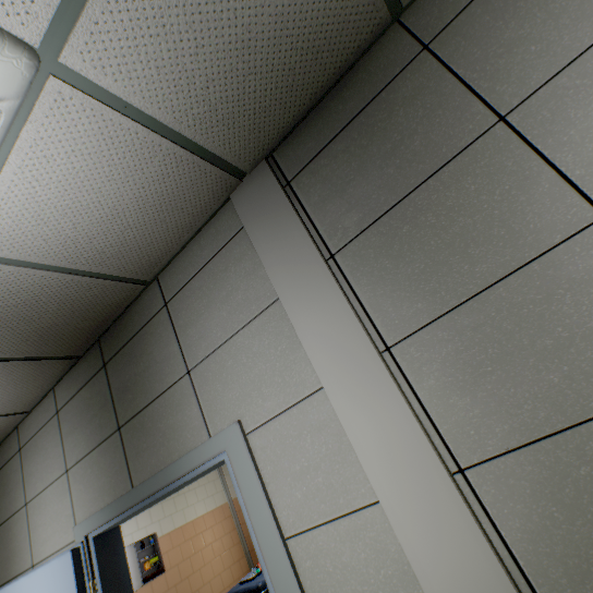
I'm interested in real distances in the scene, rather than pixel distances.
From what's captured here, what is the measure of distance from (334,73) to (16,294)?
202 centimetres

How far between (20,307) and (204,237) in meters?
1.13

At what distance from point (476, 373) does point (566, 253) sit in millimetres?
481

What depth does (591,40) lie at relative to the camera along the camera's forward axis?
1.15 meters

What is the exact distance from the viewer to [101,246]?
1.89 m

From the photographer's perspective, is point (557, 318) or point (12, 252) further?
point (12, 252)

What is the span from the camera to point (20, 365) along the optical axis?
2.49 meters

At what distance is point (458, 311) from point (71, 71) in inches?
62.9

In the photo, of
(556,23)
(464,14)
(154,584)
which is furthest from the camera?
(154,584)

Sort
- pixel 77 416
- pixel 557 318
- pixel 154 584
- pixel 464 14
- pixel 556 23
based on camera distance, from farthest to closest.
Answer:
pixel 154 584 > pixel 77 416 > pixel 464 14 > pixel 556 23 > pixel 557 318

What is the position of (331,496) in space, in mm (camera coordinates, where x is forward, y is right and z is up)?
(1480, 150, -850)

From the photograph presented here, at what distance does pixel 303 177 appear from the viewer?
1750 millimetres

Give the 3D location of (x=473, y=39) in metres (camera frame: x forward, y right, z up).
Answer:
(1.36, 0.69, 1.00)

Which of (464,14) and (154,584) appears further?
(154,584)

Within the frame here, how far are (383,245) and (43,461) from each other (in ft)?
11.1

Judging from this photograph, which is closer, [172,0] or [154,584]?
[172,0]

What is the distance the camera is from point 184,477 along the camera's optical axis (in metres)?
1.98

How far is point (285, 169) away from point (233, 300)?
2.46 ft

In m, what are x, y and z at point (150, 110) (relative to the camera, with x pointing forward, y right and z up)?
(1.40, -0.59, 0.75)

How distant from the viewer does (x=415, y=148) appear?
4.73 ft

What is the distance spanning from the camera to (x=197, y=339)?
2054 mm

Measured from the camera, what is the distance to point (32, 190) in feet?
4.80

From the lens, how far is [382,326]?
1439 mm
